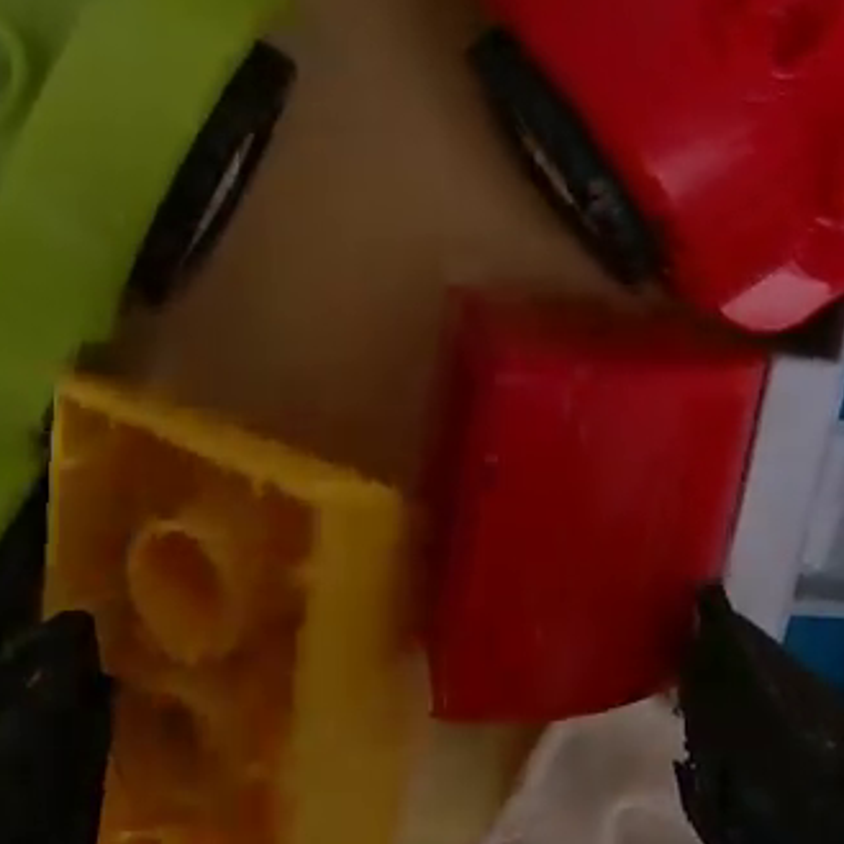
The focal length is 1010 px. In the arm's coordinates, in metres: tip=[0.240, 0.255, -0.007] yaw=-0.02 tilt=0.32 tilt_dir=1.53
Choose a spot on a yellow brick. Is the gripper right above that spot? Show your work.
Yellow brick: at (188, 581)
Spot straight below the gripper: (388, 670)
Offset right in the picture: about -0.018 m
Offset up in the picture: about 0.011 m
Picture right, in the arm's axes = (cos(yaw), sin(yaw)) = (cos(-0.02), sin(-0.02)) = (1.000, -0.020)
Picture up, in the arm's axes = (-sin(yaw), cos(yaw)) = (0.020, 1.000)
Move = offset right * picture right + offset up * picture up = -0.018 * (1.000, -0.020) + 0.011 * (0.020, 1.000) = (-0.018, 0.011) m
Goal = tip + move = (0.240, 0.255) + (-0.018, 0.011) = (0.222, 0.266) m
Distance to move = sqrt((-0.018)^2 + 0.011^2) = 0.021 m
Lined up (within 0.02 m)? 0.021 >= 0.02, so no
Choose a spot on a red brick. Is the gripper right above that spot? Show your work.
Red brick: at (593, 504)
Spot straight below the gripper: (388, 670)
Offset right in the picture: about 0.018 m
Offset up in the picture: about 0.017 m
Picture right, in the arm's axes = (cos(yaw), sin(yaw)) = (cos(-0.02), sin(-0.02)) = (1.000, -0.020)
Picture up, in the arm's axes = (-sin(yaw), cos(yaw)) = (0.020, 1.000)
Move = offset right * picture right + offset up * picture up = 0.018 * (1.000, -0.020) + 0.017 * (0.020, 1.000) = (0.018, 0.017) m
Goal = tip + move = (0.240, 0.255) + (0.018, 0.017) = (0.258, 0.272) m
Distance to move = sqrt(0.018^2 + 0.017^2) = 0.025 m
Lined up (within 0.02 m)? 0.025 >= 0.02, so no
